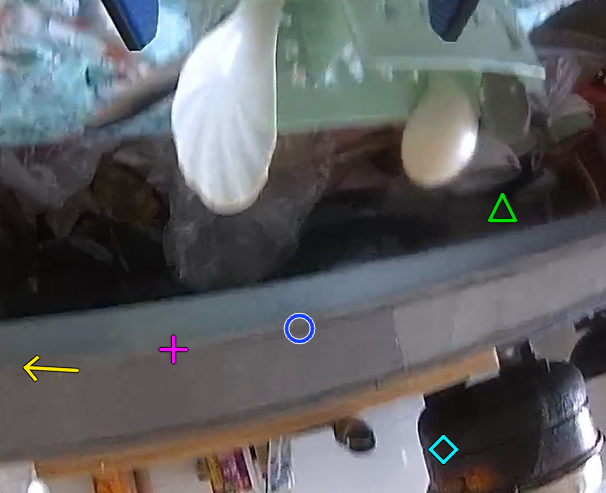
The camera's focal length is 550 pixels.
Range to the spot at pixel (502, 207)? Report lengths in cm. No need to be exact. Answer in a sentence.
The spot at pixel (502, 207) sits 128 cm from the camera.
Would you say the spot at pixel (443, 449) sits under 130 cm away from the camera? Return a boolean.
true
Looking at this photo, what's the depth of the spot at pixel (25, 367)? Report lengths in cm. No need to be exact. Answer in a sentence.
Measured from the camera, the spot at pixel (25, 367) is 36 cm away.
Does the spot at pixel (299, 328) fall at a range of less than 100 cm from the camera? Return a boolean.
true
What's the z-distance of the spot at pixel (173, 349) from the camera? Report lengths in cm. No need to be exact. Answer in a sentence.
The camera is separated from the spot at pixel (173, 349) by 40 cm.
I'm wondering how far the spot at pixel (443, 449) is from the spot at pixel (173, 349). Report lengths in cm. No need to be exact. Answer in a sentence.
The distance from the spot at pixel (173, 349) to the spot at pixel (443, 449) is 49 cm.
